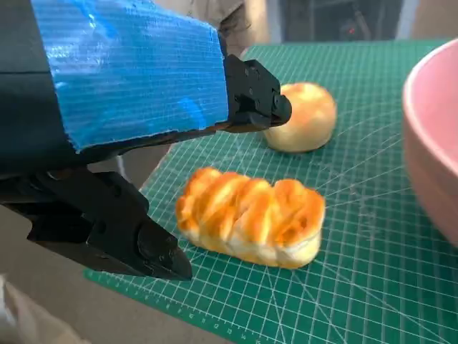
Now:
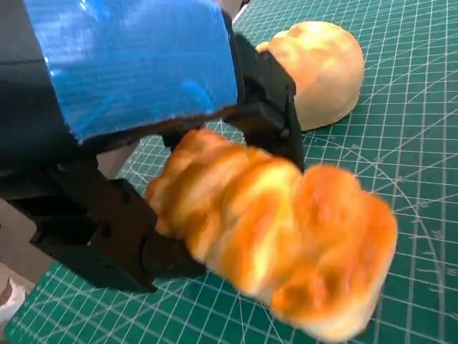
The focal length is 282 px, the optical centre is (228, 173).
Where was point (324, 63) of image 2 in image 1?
[313, 111]
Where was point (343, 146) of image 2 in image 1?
[321, 164]
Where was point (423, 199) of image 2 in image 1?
[365, 196]
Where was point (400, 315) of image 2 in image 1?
[350, 251]
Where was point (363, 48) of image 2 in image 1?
[336, 102]
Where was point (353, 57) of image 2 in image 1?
[330, 109]
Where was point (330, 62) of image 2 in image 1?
[317, 111]
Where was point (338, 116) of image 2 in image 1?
[318, 145]
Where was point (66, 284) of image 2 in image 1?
hidden
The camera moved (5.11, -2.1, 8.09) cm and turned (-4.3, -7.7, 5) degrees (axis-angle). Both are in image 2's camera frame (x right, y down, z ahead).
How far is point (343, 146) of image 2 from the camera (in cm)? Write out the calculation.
In image 1: (321, 164)
Lens distortion: small
With the camera's turn undone = (321, 164) rotated by (4.3, 7.7, -5) degrees = (364, 131)
Parallax in x = 364 - 343 = 21 px
Pixels from centre = 364 - 228 = 136 px
Depth = (focal length · move right - pixels from centre · move ahead) / parallax = (282 · 5.11 - 136 · 8.09) / 21 = (1441.02 - 1100.24) / 21 = 340.78 / 21 = 16.2 cm
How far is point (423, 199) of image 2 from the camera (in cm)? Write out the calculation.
In image 1: (365, 196)
Lens distortion: small
With the camera's turn undone = (365, 196) rotated by (4.3, 7.7, -5) degrees = (416, 161)
Parallax in y = 161 - 199 = -38 px
Pixels from centre = 161 - 173 = -12 px
Depth = (focal length · move down - pixels from centre · move ahead) / parallax = (282 · (-2.1) - (-12) · 8.09) / (-38) = (-592.2 - (-97.08)) / (-38) = -495.12 / (-38) = 13.0 cm
